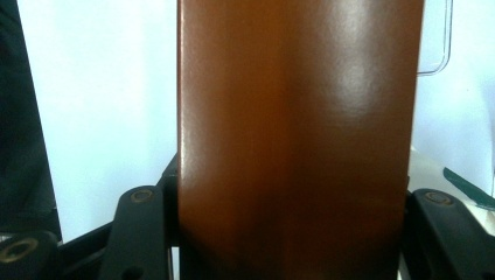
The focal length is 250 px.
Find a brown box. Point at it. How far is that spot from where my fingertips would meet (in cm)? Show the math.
Where the fingertips would meet: pixel (267, 154), depth ~ 11.2 cm
Brown box: pixel (294, 140), depth ~ 6.7 cm
Ahead = object depth - fingertip depth = 6.7 - 11.2 = -4.5 cm
Right of the fingertips ~ 0.4 cm
Down from the fingertips ~ -0.6 cm
Straight-line distance = sqrt(ahead**2 + right**2 + down**2) = sqrt((-4.5)**2 + 0.4**2 + (-0.6)**2) = 4.6 cm
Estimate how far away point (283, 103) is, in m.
0.07
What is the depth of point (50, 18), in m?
0.22
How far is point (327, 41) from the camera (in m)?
0.06
